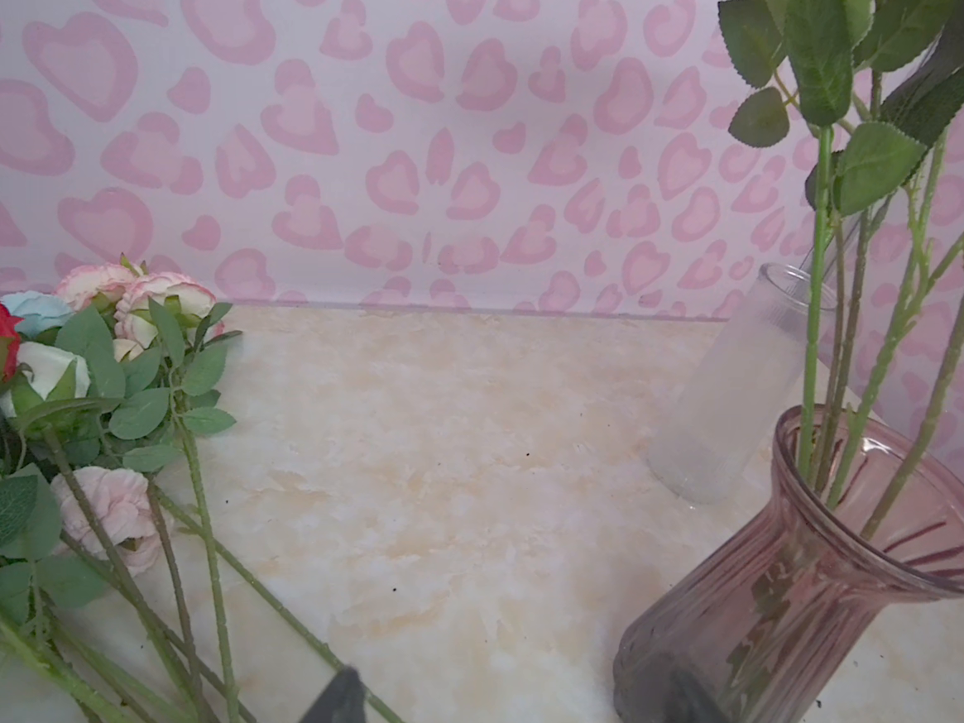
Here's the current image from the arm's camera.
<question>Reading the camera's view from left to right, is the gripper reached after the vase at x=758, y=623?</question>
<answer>No.</answer>
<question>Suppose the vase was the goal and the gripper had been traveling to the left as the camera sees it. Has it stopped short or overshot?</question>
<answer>Overshot.</answer>
